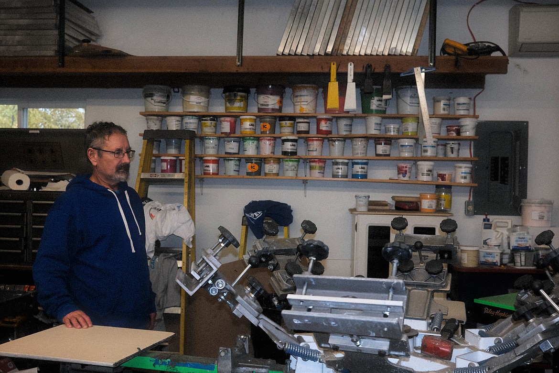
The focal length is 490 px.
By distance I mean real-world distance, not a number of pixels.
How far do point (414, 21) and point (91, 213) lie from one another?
107 inches

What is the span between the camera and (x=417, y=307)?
171 cm

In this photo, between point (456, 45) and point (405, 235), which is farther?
point (456, 45)

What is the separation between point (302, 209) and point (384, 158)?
83 cm

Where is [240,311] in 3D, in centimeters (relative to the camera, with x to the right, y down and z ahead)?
(-12, 38, 148)

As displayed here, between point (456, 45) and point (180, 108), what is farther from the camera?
point (180, 108)

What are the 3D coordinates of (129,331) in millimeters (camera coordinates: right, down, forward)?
(-526, 506, 1714)

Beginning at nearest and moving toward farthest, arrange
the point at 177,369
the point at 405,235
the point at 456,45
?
the point at 177,369 → the point at 405,235 → the point at 456,45

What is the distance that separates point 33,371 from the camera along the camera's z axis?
2100mm

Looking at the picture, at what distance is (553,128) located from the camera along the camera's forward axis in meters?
4.03

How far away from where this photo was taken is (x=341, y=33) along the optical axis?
368 cm

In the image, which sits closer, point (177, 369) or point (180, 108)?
point (177, 369)

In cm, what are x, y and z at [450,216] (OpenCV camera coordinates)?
(133, 24, 382)

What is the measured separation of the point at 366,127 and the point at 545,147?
1.52m

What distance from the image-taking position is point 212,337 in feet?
11.9

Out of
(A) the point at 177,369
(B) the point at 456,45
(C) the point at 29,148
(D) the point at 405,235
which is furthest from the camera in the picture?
(C) the point at 29,148

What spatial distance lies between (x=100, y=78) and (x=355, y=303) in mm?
3566

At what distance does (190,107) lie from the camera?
12.9 feet

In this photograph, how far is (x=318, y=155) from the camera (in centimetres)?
385

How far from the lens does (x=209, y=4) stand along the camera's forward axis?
4289 millimetres

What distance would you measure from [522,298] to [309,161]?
247 cm

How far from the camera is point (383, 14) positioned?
145 inches

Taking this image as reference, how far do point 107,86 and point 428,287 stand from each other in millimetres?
3487
